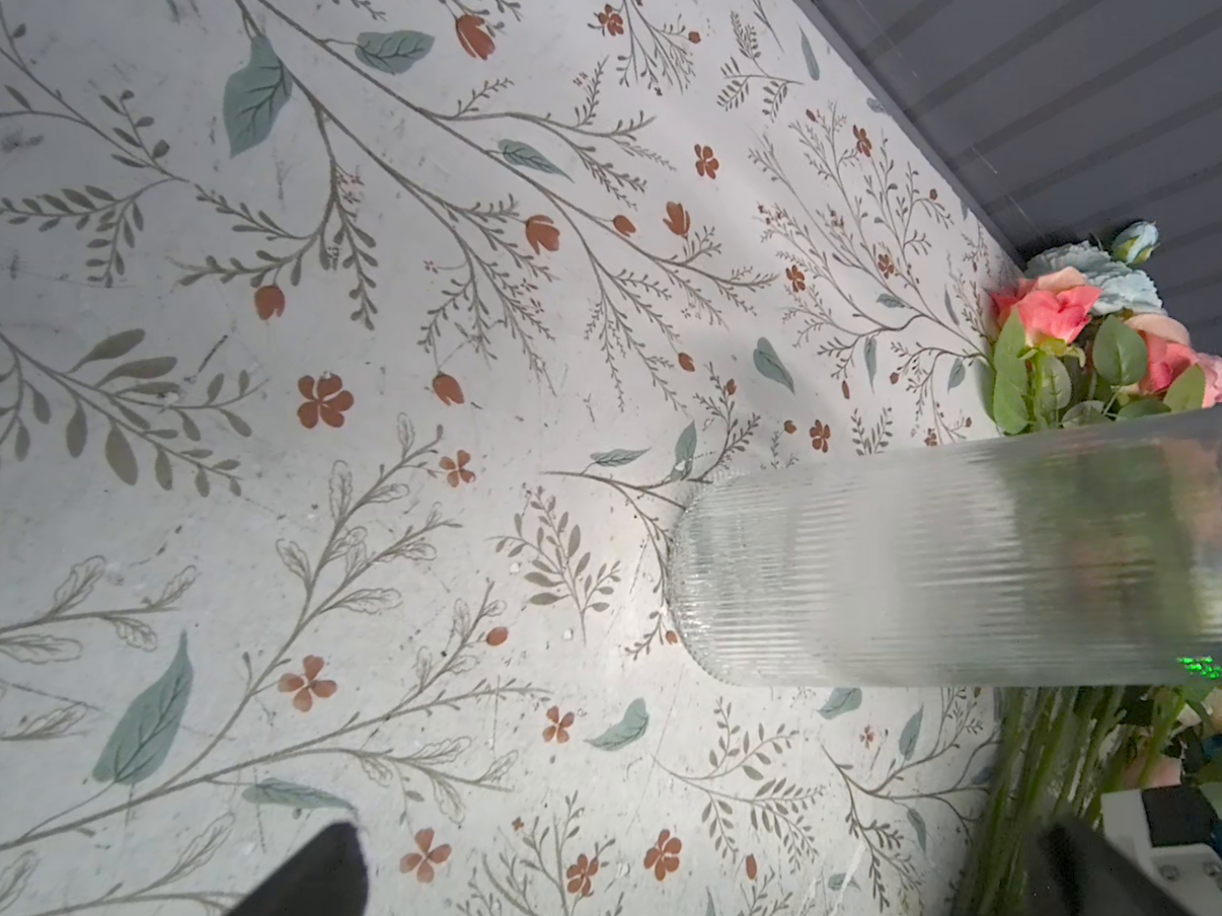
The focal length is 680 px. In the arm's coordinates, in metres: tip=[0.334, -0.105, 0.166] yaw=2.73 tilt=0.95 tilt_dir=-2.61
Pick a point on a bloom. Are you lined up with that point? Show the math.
Bloom: pixel (304, 684)
Going straight down, the gripper lands at: (377, 753)
Offset right in the image ≈ -0.021 m
Offset up in the image ≈ 0.019 m
Image right, in the arm's axes = (cos(yaw), sin(yaw)) = (cos(2.73), sin(2.73)) = (-0.916, 0.400)
Image up, in the arm's axes = (-sin(yaw), cos(yaw)) = (-0.400, -0.916)
Move = offset right × image right + offset up × image up = -0.021 × (-0.916, 0.400) + 0.019 × (-0.400, -0.916) = (0.012, -0.026) m
Goal = tip + move = (0.334, -0.105) + (0.012, -0.026) = (0.346, -0.131) m
Distance to move = √(0.012² + (-0.026)²) = 0.029 m
Lined up (within 0.02 m)? 0.029 ≥ 0.02, so no
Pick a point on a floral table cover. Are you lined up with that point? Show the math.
Floral table cover: pixel (317, 224)
Going straight down, the gripper lands at: (377, 753)
Offset right in the image ≈ -0.036 m
Offset up in the image ≈ 0.151 m
Image right, in the arm's axes = (cos(yaw), sin(yaw)) = (cos(2.73), sin(2.73)) = (-0.916, 0.400)
Image up, in the arm's axes = (-sin(yaw), cos(yaw)) = (-0.400, -0.916)
Move = offset right × image right + offset up × image up = -0.036 × (-0.916, 0.400) + 0.151 × (-0.400, -0.916) = (-0.027, -0.153) m
Goal = tip + move = (0.334, -0.105) + (-0.027, -0.153) = (0.307, -0.258) m
Distance to move = √((-0.027)² + (-0.153)²) = 0.155 m
Lined up (within 0.02 m)? 0.155 ≥ 0.02, so no
